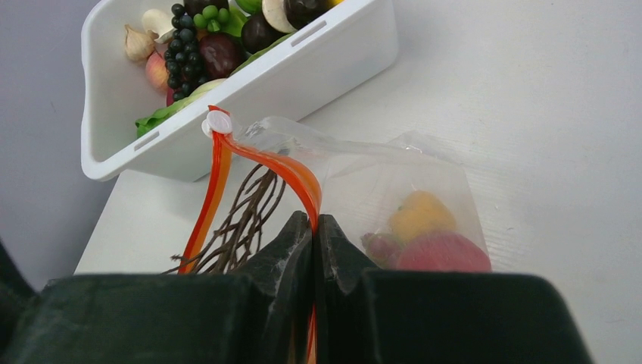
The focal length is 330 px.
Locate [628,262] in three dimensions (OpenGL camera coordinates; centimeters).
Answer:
(26.4, -7.0, -27.5)

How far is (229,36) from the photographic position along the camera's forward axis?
0.49 metres

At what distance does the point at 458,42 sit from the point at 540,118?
5.28 inches

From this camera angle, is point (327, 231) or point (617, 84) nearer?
point (327, 231)

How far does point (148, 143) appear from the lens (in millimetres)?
355

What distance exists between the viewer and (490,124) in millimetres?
354

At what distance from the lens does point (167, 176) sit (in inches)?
18.09

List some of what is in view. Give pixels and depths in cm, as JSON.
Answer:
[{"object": "white bin", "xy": [317, 69], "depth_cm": 35.9}, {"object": "red-orange zipper", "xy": [299, 176], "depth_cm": 13.9}]

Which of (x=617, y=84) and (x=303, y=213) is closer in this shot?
(x=303, y=213)

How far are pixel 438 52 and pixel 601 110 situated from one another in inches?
7.04

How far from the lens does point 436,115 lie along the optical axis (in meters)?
0.38

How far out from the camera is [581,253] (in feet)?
0.95

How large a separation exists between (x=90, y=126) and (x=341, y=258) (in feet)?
1.47

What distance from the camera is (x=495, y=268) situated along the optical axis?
0.31 metres

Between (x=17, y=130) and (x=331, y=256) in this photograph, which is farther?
(x=17, y=130)

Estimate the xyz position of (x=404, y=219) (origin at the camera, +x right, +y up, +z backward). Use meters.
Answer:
(0.092, -0.041, -0.348)

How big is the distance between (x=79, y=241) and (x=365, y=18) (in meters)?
0.63

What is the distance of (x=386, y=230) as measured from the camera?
14.05 inches
